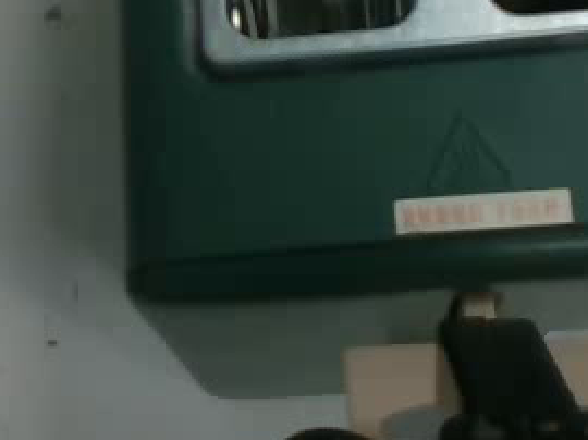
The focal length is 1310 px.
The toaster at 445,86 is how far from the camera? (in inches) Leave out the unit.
9.2
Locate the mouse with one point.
No mouse visible
